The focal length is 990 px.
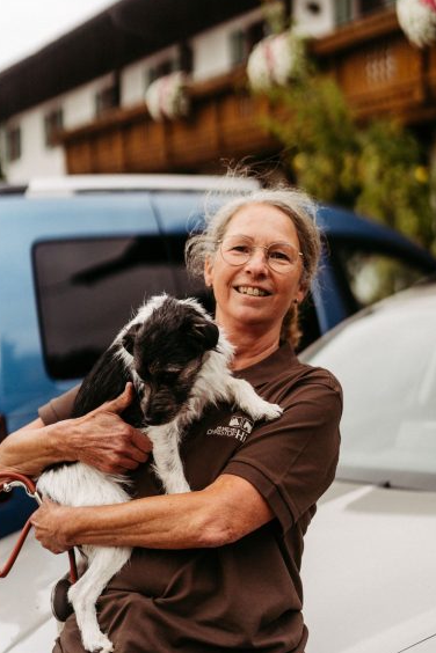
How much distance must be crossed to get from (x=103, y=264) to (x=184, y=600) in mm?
2983

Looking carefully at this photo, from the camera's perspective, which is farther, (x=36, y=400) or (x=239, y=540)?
(x=36, y=400)

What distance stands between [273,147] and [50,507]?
50.7ft

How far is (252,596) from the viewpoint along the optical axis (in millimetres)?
2089

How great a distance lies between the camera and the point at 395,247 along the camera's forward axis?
598 centimetres

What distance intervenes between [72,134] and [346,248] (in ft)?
64.2

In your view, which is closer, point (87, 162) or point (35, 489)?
point (35, 489)

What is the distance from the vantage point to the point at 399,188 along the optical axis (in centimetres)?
1140

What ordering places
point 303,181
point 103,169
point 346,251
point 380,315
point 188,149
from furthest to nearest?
point 103,169 > point 188,149 > point 303,181 > point 346,251 > point 380,315

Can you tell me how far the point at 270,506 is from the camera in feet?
6.89

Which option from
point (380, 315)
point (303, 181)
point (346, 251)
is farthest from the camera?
point (303, 181)

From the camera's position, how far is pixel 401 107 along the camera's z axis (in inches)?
538

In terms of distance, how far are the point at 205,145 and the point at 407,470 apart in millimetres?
15834

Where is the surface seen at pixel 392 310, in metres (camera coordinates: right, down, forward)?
(0.74, -0.07, 4.21)

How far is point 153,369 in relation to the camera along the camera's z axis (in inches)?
90.6

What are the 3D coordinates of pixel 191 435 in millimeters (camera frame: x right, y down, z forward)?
(-60, 253, 2278)

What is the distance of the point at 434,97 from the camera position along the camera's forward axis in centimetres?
1313

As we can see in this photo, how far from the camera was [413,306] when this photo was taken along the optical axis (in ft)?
13.6

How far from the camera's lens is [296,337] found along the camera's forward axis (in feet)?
9.38

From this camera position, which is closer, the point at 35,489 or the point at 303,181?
the point at 35,489

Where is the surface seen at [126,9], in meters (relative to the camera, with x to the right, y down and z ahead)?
(-1.93, -6.72, 20.92)

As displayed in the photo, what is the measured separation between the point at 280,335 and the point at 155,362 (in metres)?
0.49

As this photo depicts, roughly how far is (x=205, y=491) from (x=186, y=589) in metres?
0.21
